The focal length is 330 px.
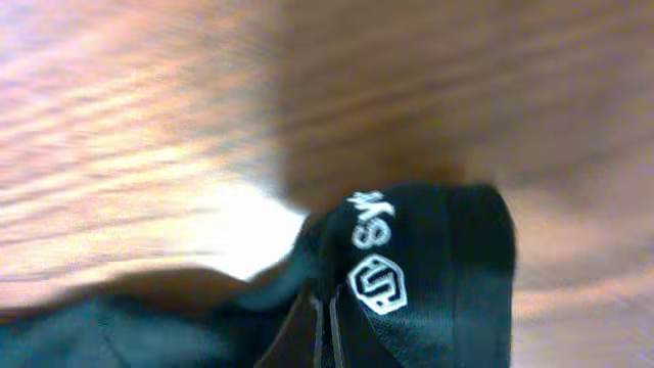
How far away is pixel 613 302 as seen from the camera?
0.105 metres

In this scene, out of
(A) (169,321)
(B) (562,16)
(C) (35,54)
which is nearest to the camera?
(B) (562,16)

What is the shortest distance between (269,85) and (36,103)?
0.082 metres

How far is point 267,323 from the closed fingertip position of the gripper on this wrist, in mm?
38

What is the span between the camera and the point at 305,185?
0.107m

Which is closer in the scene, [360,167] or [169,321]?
[360,167]

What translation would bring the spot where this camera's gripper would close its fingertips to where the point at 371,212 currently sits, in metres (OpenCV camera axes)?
(0.015, -0.026, 0.007)

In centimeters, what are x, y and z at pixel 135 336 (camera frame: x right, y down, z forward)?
(-7.5, 6.2, 13.1)

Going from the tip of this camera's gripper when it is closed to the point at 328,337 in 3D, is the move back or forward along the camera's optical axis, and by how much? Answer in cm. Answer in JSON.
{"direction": "back", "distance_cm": 3.0}

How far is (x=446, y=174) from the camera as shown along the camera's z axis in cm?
9.9

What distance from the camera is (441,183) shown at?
10.1cm

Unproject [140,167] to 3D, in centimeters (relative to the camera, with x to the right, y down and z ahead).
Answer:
(-6.3, -0.5, 11.3)

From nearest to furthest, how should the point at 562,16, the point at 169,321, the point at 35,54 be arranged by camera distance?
1. the point at 562,16
2. the point at 35,54
3. the point at 169,321

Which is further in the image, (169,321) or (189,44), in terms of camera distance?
(169,321)

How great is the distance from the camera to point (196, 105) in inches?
4.07

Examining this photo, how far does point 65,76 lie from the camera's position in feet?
0.348

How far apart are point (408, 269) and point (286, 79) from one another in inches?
2.68

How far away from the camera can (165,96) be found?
10.4 cm

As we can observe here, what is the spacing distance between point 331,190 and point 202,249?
5.3 cm

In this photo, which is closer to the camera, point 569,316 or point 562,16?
point 562,16

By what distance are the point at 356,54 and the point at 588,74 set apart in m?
0.061

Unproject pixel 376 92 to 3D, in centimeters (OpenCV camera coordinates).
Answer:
(1.5, -2.6, 9.5)

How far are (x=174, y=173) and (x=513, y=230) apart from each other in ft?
0.362

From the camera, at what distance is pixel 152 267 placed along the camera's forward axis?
0.413ft

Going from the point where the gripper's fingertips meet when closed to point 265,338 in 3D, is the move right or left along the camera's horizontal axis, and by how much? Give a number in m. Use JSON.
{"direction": "left", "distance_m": 0.022}

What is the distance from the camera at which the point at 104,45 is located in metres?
0.101

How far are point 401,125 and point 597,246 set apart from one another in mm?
71
